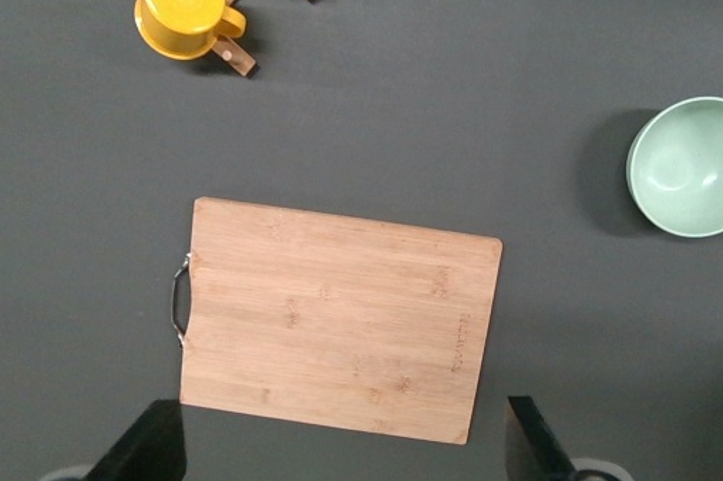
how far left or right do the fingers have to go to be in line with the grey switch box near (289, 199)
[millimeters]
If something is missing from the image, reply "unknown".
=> unknown
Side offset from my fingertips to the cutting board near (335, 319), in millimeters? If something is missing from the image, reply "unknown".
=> left 41 mm
